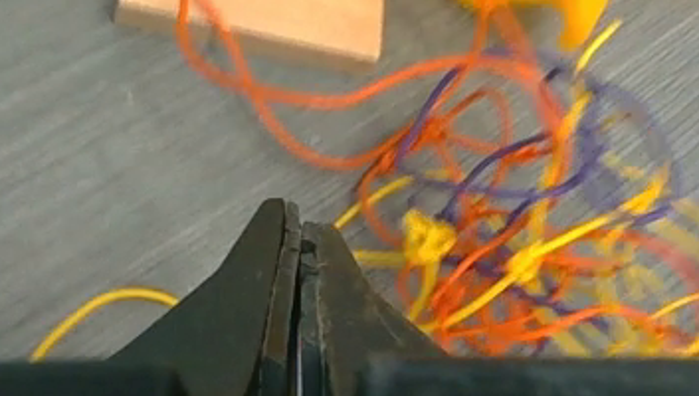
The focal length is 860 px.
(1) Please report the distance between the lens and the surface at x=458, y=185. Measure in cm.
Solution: about 26 cm
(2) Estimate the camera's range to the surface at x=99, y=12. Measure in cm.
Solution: about 23 cm
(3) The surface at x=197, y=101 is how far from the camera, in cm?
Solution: about 24 cm
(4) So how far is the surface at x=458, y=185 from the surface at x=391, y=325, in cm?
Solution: about 16 cm
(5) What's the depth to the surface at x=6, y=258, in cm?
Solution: about 21 cm
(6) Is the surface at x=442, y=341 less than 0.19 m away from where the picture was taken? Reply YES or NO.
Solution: NO
